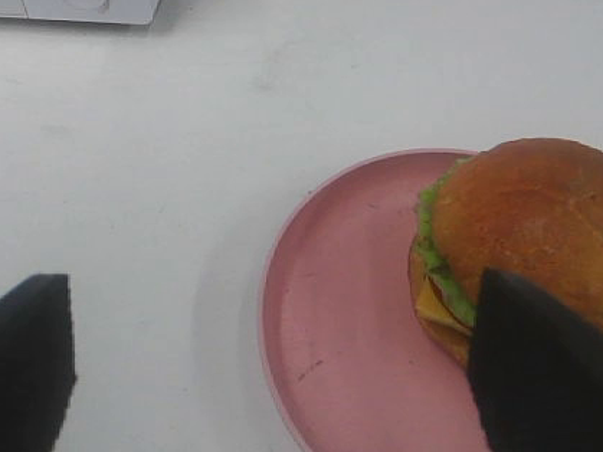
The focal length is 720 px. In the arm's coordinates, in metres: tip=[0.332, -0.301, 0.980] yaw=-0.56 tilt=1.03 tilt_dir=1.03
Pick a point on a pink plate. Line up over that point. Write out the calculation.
Pink plate: pixel (336, 326)
Spot straight below the gripper: below the picture
Gap right in the picture ≈ 0.036 m
Gap up in the picture ≈ 0.109 m
Picture right, in the arm's axes = (cos(yaw), sin(yaw)) = (cos(-0.56), sin(-0.56)) = (0.847, -0.531)
Picture up, in the arm's axes = (-sin(yaw), cos(yaw)) = (0.531, 0.847)
Move = gap right × picture right + gap up × picture up = 0.036 × (0.847, -0.531) + 0.109 × (0.531, 0.847) = (0.088, 0.073) m
Target = tip + move = (0.332, -0.301) + (0.088, 0.073) = (0.420, -0.228) m
Length of the move = √(0.088² + 0.073²) = 0.114 m
Lined up before moving (within 0.02 m)? 0.114 ≥ 0.02, so no
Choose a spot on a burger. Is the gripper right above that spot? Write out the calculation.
Burger: pixel (554, 229)
Spot straight below the gripper: below the picture
Gap right in the picture ≈ 0.119 m
Gap up in the picture ≈ 0.104 m
Picture right, in the arm's axes = (cos(yaw), sin(yaw)) = (cos(-0.56), sin(-0.56)) = (0.847, -0.531)
Picture up, in the arm's axes = (-sin(yaw), cos(yaw)) = (0.531, 0.847)
Move = gap right × picture right + gap up × picture up = 0.119 × (0.847, -0.531) + 0.104 × (0.531, 0.847) = (0.156, 0.025) m
Target = tip + move = (0.332, -0.301) + (0.156, 0.025) = (0.488, -0.276) m
Length of the move = √(0.156² + 0.025²) = 0.158 m
Lined up (within 0.02 m)? 0.158 ≥ 0.02, so no
